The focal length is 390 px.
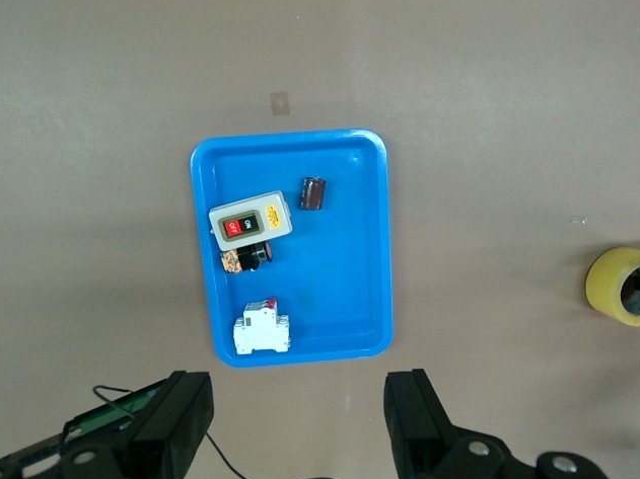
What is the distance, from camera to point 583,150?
1.876 feet

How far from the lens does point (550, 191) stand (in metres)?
0.58

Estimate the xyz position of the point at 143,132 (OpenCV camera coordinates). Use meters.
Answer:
(-0.242, -0.148, 0.540)

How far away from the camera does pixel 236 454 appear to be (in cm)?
64.5

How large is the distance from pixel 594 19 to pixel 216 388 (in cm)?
76.9

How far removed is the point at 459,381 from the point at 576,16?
56.2 cm

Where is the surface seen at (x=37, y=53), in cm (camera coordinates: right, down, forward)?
(-36.9, -24.4, 51.5)

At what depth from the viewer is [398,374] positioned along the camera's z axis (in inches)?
6.84

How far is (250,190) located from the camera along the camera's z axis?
1.840 feet

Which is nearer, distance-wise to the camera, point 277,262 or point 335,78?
point 335,78

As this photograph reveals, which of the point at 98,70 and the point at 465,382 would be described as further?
the point at 465,382

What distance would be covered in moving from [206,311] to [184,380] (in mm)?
443

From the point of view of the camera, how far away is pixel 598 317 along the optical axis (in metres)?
0.63

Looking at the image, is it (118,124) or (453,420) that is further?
(453,420)

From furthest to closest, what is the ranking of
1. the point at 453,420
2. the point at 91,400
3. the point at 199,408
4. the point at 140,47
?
the point at 453,420 > the point at 91,400 > the point at 140,47 > the point at 199,408

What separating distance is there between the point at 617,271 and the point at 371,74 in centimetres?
45.8

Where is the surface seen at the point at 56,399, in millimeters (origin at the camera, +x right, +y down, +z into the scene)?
(-413, 251, 611)

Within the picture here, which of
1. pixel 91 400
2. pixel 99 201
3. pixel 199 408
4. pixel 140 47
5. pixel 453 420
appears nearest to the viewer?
pixel 199 408

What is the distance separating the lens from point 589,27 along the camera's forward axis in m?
0.54

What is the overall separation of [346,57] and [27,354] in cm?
64.3

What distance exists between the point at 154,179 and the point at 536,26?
56.9 centimetres

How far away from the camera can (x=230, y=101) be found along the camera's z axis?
0.54m

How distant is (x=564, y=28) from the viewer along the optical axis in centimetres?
53.8
